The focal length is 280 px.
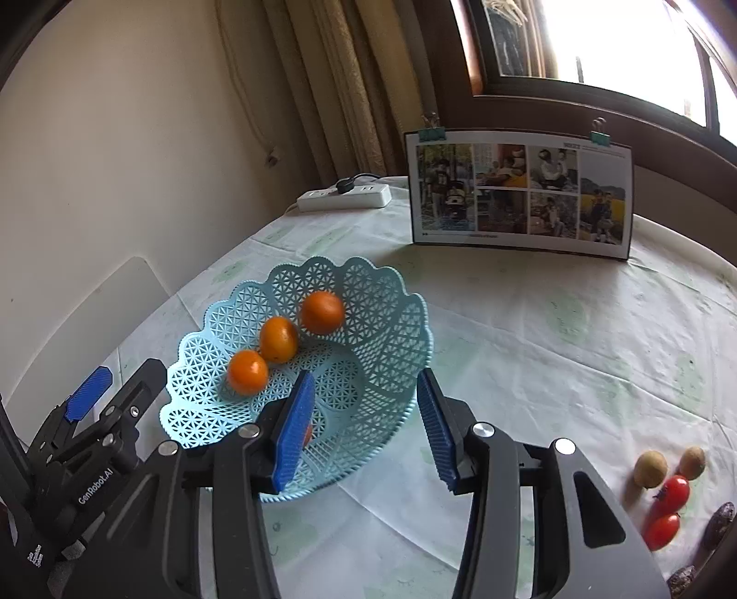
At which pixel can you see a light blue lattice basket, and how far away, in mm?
(391, 331), 219 mm

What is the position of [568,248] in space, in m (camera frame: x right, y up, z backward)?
(0.242, 0.066, -0.272)

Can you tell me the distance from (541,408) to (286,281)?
0.25 m

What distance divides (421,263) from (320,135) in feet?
2.17

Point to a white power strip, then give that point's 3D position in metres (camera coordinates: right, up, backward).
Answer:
[342, 197], at (-0.042, 0.191, -0.486)

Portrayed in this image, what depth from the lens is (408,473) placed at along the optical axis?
15.6 centimetres

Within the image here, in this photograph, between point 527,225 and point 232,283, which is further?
point 232,283

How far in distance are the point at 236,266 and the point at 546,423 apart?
0.46 m

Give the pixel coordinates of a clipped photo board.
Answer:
[520,188]

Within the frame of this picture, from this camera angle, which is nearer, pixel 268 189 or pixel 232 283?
pixel 232 283

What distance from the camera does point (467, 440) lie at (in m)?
0.07

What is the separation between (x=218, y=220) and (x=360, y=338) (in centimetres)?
67.6

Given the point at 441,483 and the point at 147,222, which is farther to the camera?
the point at 147,222

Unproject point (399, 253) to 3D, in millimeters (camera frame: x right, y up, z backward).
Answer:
(41, 63, -348)

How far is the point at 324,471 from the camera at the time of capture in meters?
0.14

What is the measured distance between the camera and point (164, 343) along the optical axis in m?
0.32

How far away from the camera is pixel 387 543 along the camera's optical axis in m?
0.12

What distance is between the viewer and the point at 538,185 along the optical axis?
0.26 m

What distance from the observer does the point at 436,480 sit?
0.487ft

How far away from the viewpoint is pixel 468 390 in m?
0.19
